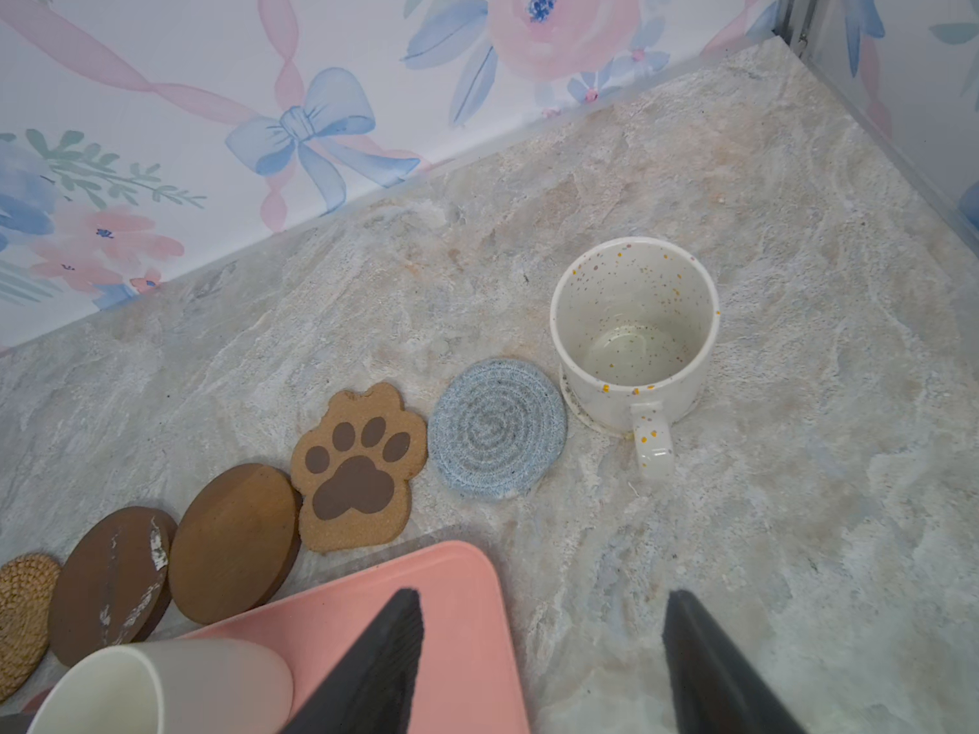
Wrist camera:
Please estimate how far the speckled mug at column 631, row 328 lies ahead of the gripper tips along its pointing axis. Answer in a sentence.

In the pointing direction, the distance still to close between the jaws and the speckled mug at column 631, row 328 is 9.3in.

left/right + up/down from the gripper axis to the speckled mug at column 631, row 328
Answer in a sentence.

The sideways and vertical offset from the gripper's axis to the speckled mug at column 631, row 328 is 2.7in to the right and 1.3in down.

